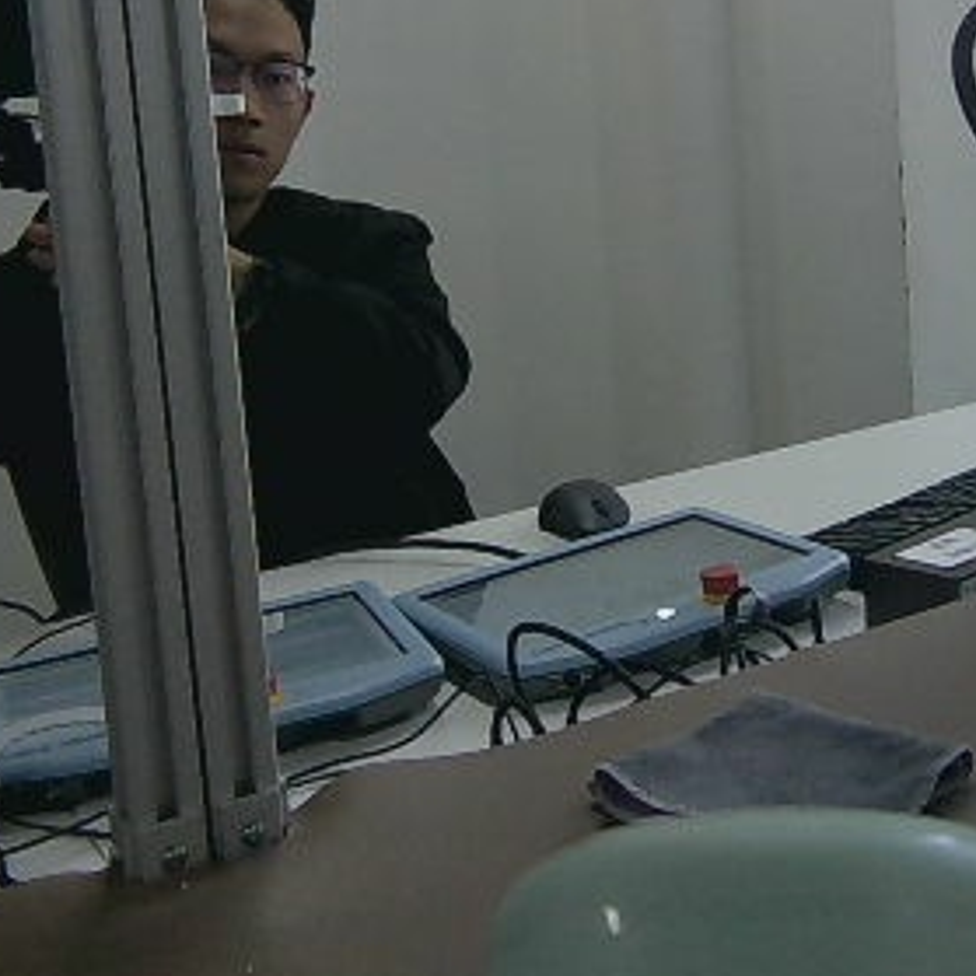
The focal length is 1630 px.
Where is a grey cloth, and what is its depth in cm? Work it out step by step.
Location: (771, 750)
Edge pixels: (609, 760), (962, 747)
Size in pixels = sqrt((962 - 609)**2 + (760 - 747)**2) = 353 px
Physical size ~ 15.4 cm
Distance = focal length * physical size / size in pixels = 1630 * 15.4 / 353 = 71.1 cm
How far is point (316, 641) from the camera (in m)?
1.151
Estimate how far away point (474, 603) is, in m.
1.219
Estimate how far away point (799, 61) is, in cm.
264.7
